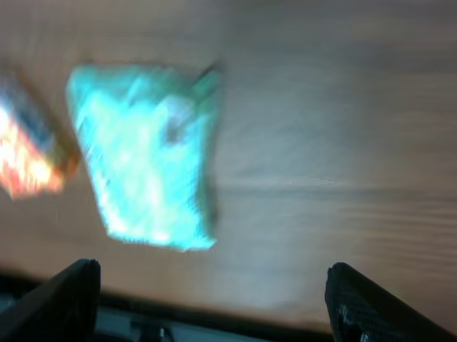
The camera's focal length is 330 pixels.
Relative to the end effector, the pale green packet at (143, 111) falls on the left.
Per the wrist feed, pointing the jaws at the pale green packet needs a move up.
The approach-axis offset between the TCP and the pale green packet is 12.2cm.
